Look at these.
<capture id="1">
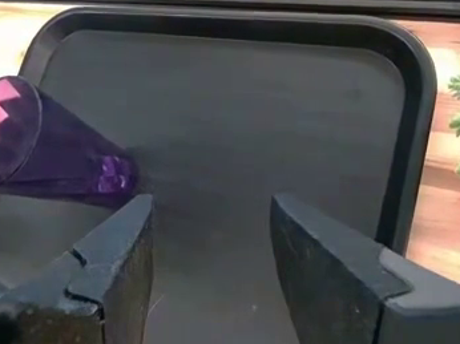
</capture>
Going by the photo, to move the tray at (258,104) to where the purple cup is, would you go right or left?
left
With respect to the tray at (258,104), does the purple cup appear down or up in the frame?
down
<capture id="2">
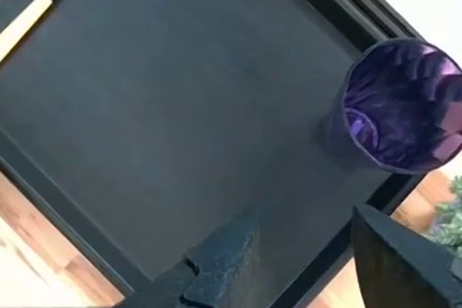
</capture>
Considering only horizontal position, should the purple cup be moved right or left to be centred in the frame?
left
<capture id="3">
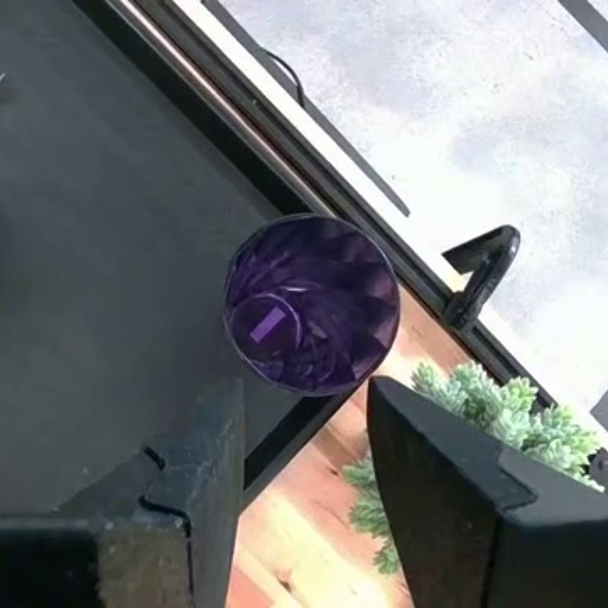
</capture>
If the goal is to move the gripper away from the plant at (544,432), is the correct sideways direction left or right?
left
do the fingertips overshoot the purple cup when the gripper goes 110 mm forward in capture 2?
no
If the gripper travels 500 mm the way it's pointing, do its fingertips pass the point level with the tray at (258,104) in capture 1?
yes
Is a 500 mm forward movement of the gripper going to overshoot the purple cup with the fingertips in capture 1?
yes
